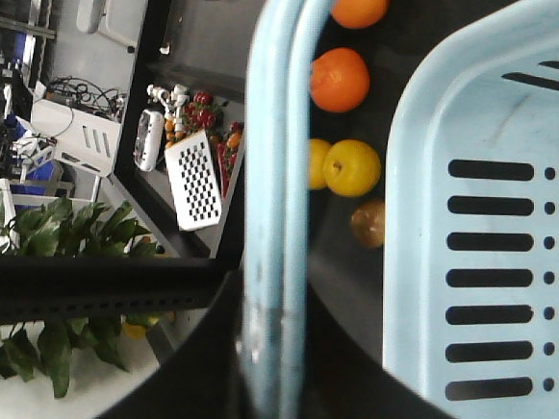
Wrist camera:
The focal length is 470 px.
- Depth to the surface at x=553, y=360, please.
- 0.235 m
- how about the surface at x=317, y=342, is it farther than 0.04 m from the camera
- yes
- In this picture, how far from the camera is the surface at x=187, y=160?
- 1.104 m
- Check which of the surface at x=237, y=350 and the surface at x=311, y=249 is farther from the camera.
- the surface at x=311, y=249
- Depth to the surface at x=175, y=367, please.
- 0.078 m
- Depth estimate for the surface at x=525, y=272, please.
- 0.232 m
